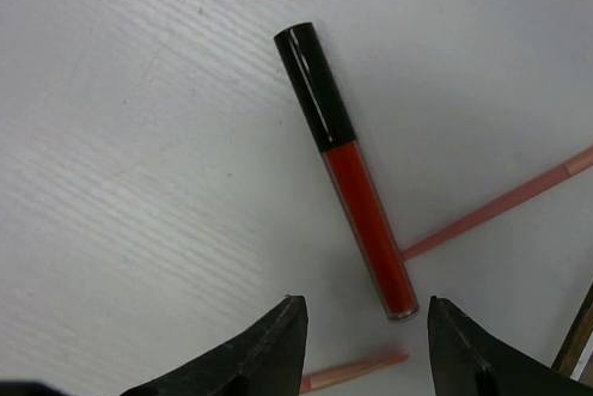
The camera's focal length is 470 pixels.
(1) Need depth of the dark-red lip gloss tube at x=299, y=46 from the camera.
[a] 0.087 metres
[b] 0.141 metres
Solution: b
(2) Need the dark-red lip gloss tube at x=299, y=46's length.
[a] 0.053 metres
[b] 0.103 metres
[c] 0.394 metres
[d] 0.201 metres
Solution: b
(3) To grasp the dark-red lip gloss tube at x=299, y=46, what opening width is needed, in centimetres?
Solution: 1.1 centimetres.
